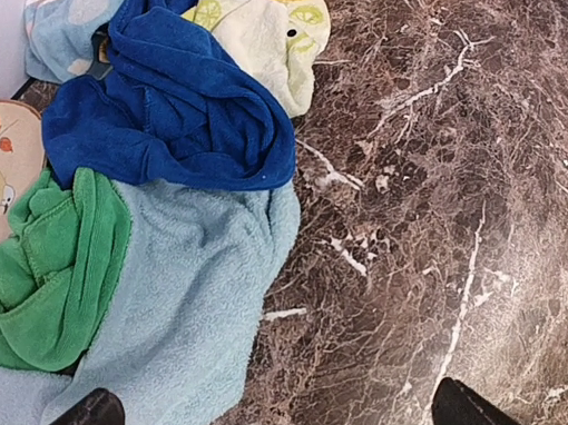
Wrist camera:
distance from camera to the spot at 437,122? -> Depth: 33.5 centimeters.
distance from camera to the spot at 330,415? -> Depth: 25.9 centimeters.
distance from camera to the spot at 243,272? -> Depth: 26.5 centimeters.
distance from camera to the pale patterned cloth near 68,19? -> Depth: 28.3 centimeters.
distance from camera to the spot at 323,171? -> Depth: 31.9 centimeters.
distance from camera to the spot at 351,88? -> Depth: 34.6 centimeters.
